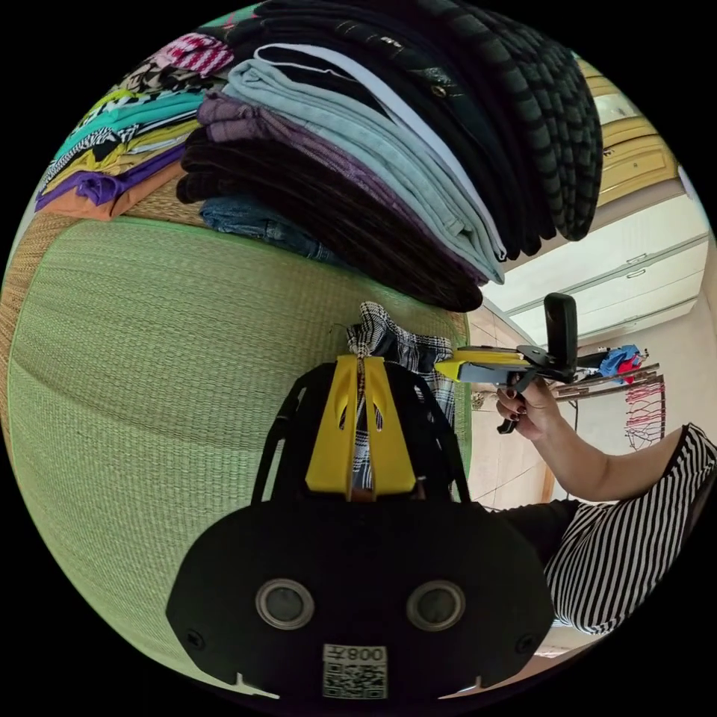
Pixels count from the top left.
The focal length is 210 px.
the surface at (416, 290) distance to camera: 0.26 m
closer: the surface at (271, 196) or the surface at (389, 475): the surface at (389, 475)
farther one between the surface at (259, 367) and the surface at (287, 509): the surface at (259, 367)
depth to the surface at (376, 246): 0.20 m
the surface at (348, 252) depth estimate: 0.20 m
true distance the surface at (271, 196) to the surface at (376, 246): 0.11 m
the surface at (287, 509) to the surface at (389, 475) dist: 0.03 m
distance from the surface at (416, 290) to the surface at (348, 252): 0.11 m
